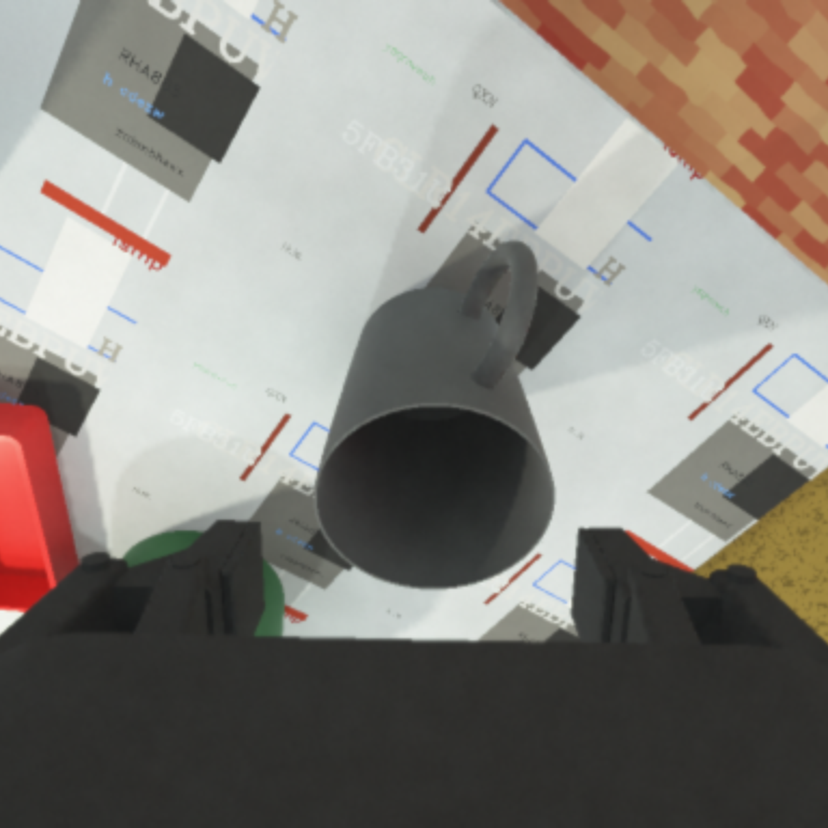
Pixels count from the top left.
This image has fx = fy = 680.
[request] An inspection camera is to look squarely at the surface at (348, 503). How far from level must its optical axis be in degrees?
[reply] 3
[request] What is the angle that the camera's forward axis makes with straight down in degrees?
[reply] 33
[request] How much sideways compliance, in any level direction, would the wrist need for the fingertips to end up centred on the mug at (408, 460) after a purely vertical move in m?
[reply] 0.061
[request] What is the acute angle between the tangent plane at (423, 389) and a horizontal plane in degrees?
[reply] 88
